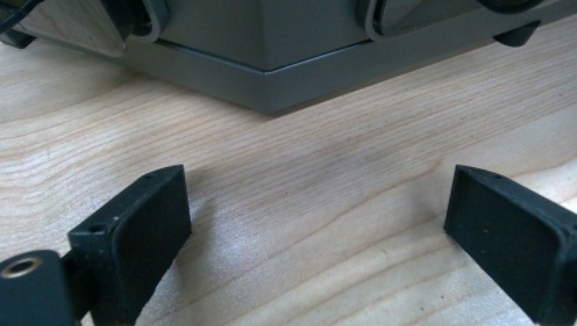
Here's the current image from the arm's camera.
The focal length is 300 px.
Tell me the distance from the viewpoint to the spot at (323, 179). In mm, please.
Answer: 109 millimetres.
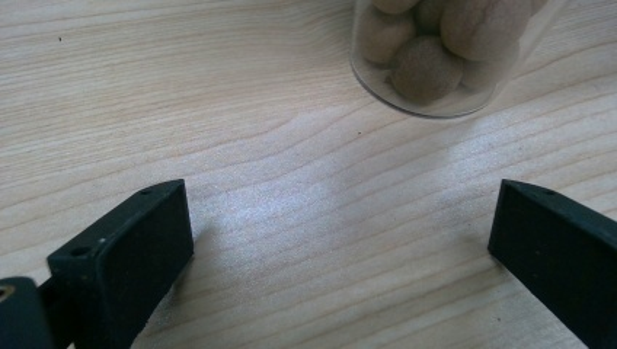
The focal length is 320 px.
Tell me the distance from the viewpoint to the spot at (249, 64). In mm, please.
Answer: 133 millimetres.
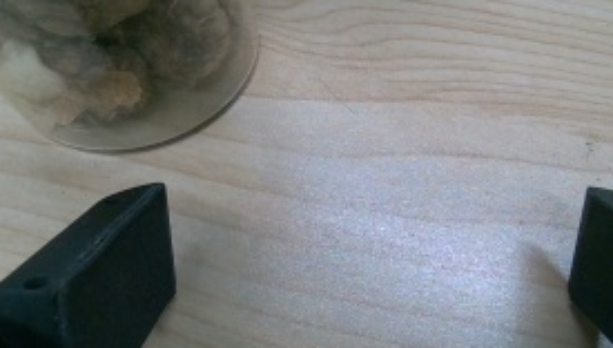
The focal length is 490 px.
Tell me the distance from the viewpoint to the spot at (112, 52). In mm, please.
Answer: 92 millimetres.
